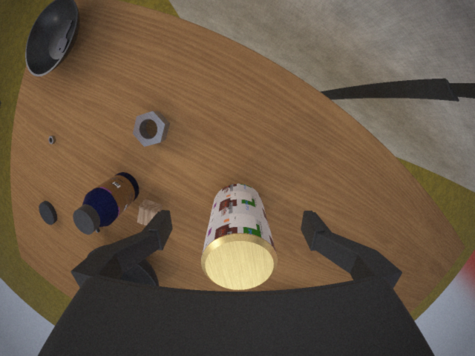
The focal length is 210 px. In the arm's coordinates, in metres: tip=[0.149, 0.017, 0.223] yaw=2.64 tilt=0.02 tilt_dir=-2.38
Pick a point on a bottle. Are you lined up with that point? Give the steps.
Bottle: at (106, 202)
Spot straight below the gripper: (236, 163)
Gap right in the picture: about -0.143 m
Gap up in the picture: about -0.022 m
Picture right, in the arm's axes = (cos(yaw), sin(yaw)) = (cos(2.64), sin(2.64)) = (-0.877, 0.481)
Picture up, in the arm's axes = (-sin(yaw), cos(yaw)) = (-0.481, -0.877)
Move = gap right * picture right + gap up * picture up = -0.143 * (-0.877, 0.481) + (-0.022) * (-0.481, -0.877) = (0.136, -0.049) m
New position = tip + move = (0.149, 0.017) + (0.136, -0.049) = (0.285, -0.032) m
Distance to move = sqrt(0.136^2 + (-0.049)^2) = 0.145 m
Lined up (within 0.02 m)? 0.145 >= 0.02, so no
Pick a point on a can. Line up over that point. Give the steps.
Can: at (238, 240)
Spot straight below the gripper: (236, 163)
Gap right in the picture: about 0.001 m
Gap up in the picture: about -0.029 m
Picture right, in the arm's axes = (cos(yaw), sin(yaw)) = (cos(2.64), sin(2.64)) = (-0.877, 0.481)
Picture up, in the arm's axes = (-sin(yaw), cos(yaw)) = (-0.481, -0.877)
Move = gap right * picture right + gap up * picture up = 0.001 * (-0.877, 0.481) + (-0.029) * (-0.481, -0.877) = (0.013, 0.026) m
New position = tip + move = (0.149, 0.017) + (0.013, 0.026) = (0.162, 0.043) m
Distance to move = sqrt(0.013^2 + 0.026^2) = 0.029 m
Lined up before the move (within 0.02 m)? 0.029 >= 0.02, so no
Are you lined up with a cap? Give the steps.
Cap: at (47, 212)
Spot straight below the gripper: (236, 163)
Gap right in the picture: about -0.358 m
Gap up in the picture: about -0.084 m
Picture right, in the arm's axes = (cos(yaw), sin(yaw)) = (cos(2.64), sin(2.64)) = (-0.877, 0.481)
Picture up, in the arm's axes = (-sin(yaw), cos(yaw)) = (-0.481, -0.877)
Move = gap right * picture right + gap up * picture up = -0.358 * (-0.877, 0.481) + (-0.084) * (-0.481, -0.877) = (0.354, -0.099) m
New position = tip + move = (0.149, 0.017) + (0.354, -0.099) = (0.503, -0.082) m
Distance to move = sqrt(0.354^2 + (-0.099)^2) = 0.368 m
Lined up (within 0.02 m)? 0.368 >= 0.02, so no
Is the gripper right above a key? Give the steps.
Key: at (64, 40)
Spot straight below the gripper: (236, 163)
Gap right in the picture: about -0.262 m
Gap up in the picture: about 0.204 m
Picture right, in the arm's axes = (cos(yaw), sin(yaw)) = (cos(2.64), sin(2.64)) = (-0.877, 0.481)
Picture up, in the arm's axes = (-sin(yaw), cos(yaw)) = (-0.481, -0.877)
Move = gap right * picture right + gap up * picture up = -0.262 * (-0.877, 0.481) + 0.204 * (-0.481, -0.877) = (0.132, -0.305) m
New position = tip + move = (0.149, 0.017) + (0.132, -0.305) = (0.281, -0.288) m
Distance to move = sqrt(0.132^2 + (-0.305)^2) = 0.332 m
Lined up (within 0.02 m)? 0.332 >= 0.02, so no
